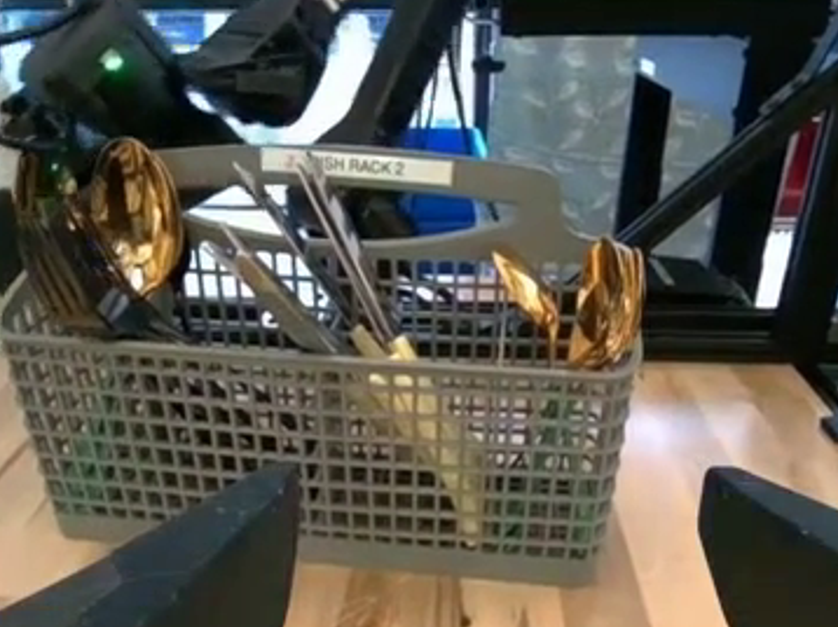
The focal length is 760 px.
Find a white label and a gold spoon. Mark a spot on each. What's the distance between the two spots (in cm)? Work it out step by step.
White label: pixel (349, 164), depth ≈ 39.1 cm
Gold spoon: pixel (525, 288), depth ≈ 38.1 cm
Difference in the image plane ≈ 11.1 cm
Depth difference = 39.1 − 38.1 = 1.0 cm
Straight-line distance = √(difference in the image plane² + depth difference²) = √(11.1² + 1.0²) = 11.1 cm
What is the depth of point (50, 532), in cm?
44.2
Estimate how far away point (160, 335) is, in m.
0.39
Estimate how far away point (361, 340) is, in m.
0.40
